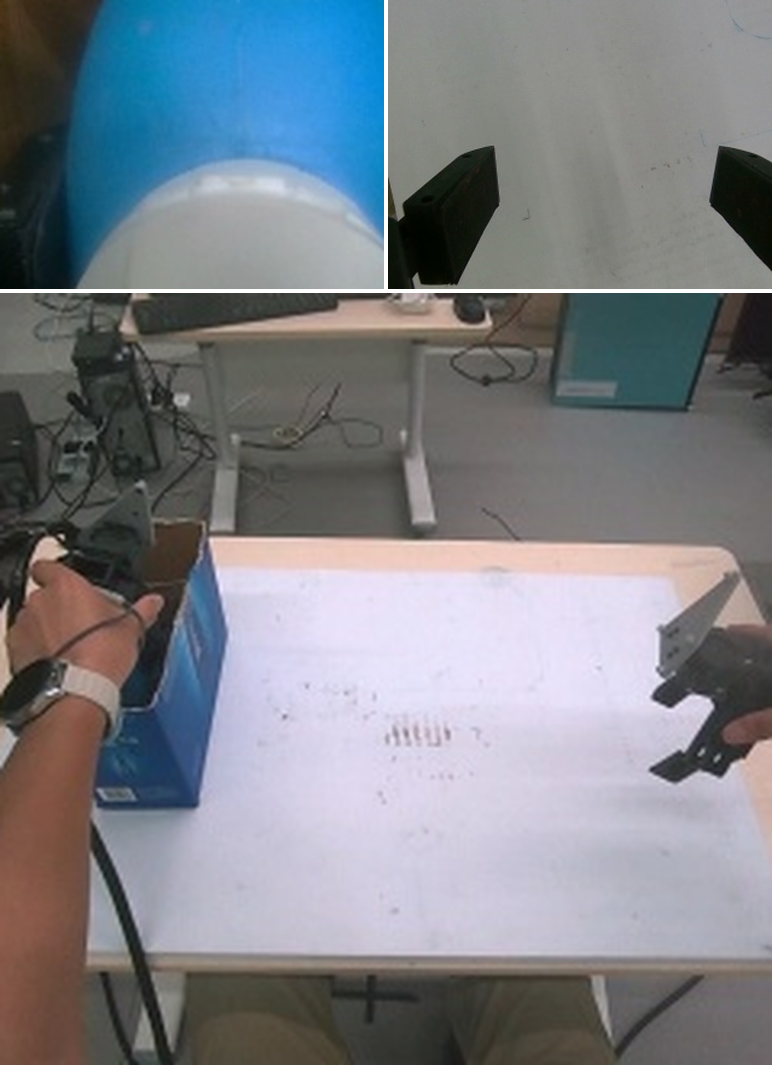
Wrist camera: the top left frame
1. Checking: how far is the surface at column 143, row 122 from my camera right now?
7.5 centimetres or so.
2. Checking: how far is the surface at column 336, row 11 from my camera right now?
7.7 centimetres or so.
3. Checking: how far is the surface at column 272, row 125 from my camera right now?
7.2 centimetres or so.
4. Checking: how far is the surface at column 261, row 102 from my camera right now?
7.2 centimetres or so.
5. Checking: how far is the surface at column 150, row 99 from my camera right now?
7.5 centimetres or so.
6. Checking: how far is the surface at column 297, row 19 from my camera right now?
7.5 centimetres or so.
